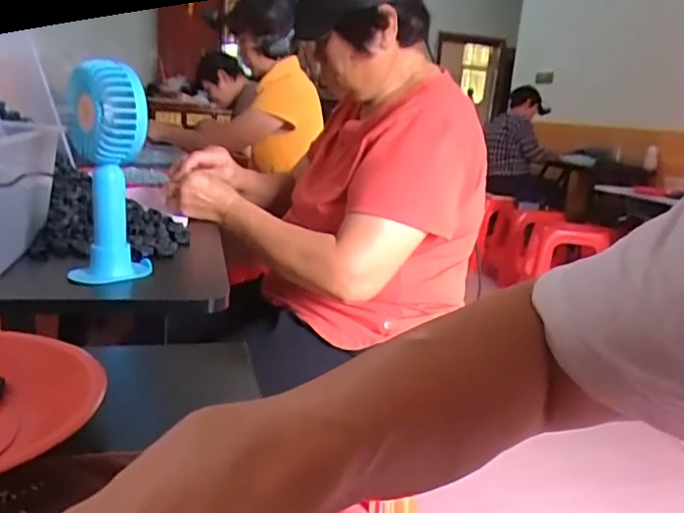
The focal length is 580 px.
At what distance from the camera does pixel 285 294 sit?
0.977m

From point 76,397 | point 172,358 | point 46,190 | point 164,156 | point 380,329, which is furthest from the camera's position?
point 164,156

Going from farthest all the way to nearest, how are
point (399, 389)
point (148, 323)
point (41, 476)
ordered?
point (148, 323), point (41, 476), point (399, 389)

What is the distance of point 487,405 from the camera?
284mm

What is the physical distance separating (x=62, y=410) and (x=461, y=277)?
74.6cm

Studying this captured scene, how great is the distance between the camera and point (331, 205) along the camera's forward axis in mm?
931

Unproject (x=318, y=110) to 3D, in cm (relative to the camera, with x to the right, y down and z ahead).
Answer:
(-6.5, -40.5, 161.8)

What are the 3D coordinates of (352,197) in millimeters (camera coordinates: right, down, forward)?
(16, -90, 884)

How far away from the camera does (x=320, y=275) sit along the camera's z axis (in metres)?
0.844

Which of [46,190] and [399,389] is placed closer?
[399,389]

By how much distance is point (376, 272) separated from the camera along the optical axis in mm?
841

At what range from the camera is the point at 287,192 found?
44.68 inches

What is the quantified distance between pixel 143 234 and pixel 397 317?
0.404 m

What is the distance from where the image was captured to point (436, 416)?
25.9 centimetres

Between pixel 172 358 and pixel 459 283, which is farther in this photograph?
pixel 459 283

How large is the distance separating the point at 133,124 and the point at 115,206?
9.2cm

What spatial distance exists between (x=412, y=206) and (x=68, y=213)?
50.2 centimetres

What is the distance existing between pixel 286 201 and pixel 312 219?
215mm

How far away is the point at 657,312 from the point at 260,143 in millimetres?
1581

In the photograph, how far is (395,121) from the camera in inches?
34.93

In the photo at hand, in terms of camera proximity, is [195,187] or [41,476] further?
[195,187]

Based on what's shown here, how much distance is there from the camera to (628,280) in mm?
268

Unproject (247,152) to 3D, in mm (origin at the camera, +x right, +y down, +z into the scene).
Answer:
(-294, -323, 1811)
